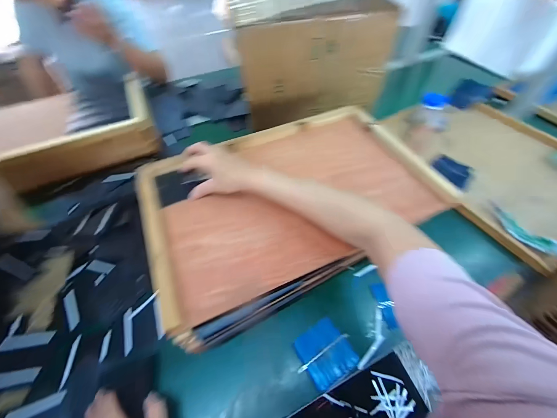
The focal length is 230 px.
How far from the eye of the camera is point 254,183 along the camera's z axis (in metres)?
0.368

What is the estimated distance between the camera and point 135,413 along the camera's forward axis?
0.962ft

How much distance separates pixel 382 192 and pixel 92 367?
1.826ft

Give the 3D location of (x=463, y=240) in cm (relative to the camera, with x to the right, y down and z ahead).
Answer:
(40.5, 6.8, 51.2)

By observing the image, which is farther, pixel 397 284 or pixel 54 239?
pixel 54 239

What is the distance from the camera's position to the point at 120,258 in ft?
1.515

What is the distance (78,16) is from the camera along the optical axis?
2.099 feet

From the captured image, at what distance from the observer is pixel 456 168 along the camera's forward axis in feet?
1.864

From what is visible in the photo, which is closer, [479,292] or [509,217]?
[479,292]

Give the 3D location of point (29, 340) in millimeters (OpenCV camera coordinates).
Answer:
(-384, 203, 362)

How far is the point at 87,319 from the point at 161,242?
21.3 cm

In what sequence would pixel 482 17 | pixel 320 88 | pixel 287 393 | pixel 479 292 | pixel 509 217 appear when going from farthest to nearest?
pixel 482 17 > pixel 320 88 > pixel 509 217 > pixel 287 393 > pixel 479 292

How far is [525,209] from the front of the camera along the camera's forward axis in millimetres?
557

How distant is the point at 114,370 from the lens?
13.66 inches

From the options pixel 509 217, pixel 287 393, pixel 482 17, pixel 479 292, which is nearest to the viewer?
pixel 479 292

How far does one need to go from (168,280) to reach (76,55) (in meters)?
0.933

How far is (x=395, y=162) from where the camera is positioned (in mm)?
438

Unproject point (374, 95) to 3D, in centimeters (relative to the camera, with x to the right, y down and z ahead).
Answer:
(26.7, -31.5, 64.7)

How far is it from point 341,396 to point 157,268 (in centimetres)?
63.5

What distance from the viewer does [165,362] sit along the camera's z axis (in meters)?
0.339

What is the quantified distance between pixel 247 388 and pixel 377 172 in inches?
16.54

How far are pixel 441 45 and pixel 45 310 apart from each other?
63.23 inches

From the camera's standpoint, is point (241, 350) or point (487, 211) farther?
point (487, 211)
